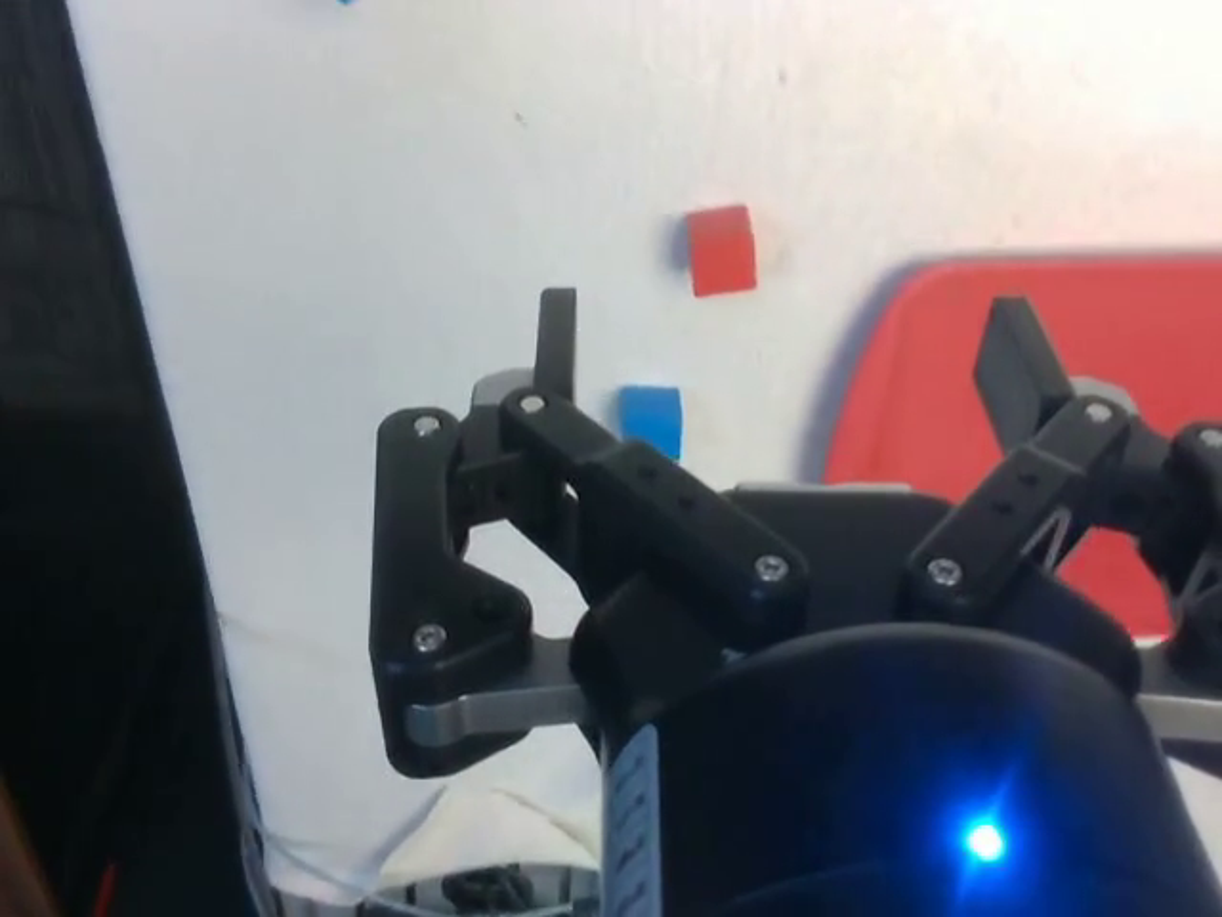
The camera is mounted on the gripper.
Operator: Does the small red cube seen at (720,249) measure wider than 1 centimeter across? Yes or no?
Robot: Yes.
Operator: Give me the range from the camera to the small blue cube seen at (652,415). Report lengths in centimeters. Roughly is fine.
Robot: About 58 centimeters.
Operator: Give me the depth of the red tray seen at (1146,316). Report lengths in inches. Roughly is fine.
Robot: About 23 inches.
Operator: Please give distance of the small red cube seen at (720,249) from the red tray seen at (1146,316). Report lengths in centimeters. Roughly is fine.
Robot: About 22 centimeters.
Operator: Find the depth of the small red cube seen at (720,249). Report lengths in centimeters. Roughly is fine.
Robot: About 52 centimeters.
